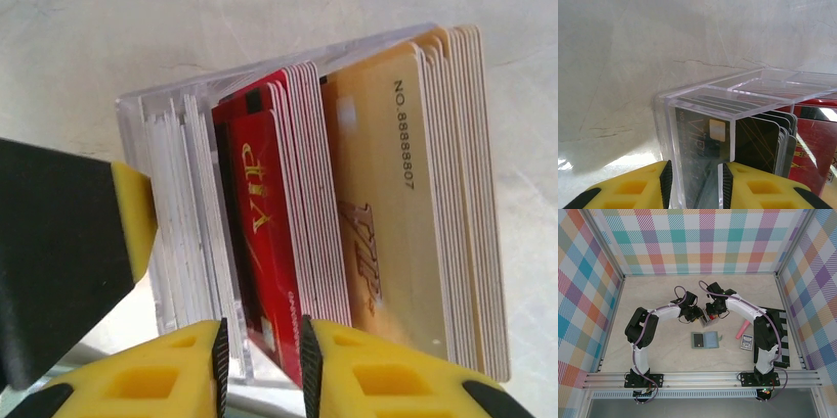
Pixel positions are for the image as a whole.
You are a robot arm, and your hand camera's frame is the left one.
(1) How far does the hand have to reach forward to get level with the red cards at (272, 229), in millimetres? Answer in JSON.
Solution: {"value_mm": 30}
(2) The red cards at (272, 229): lateral and vertical shift needed to align the TCP, in millimetres? Answer in JSON. Count right and down as positive.
Solution: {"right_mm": 3, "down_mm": -12}
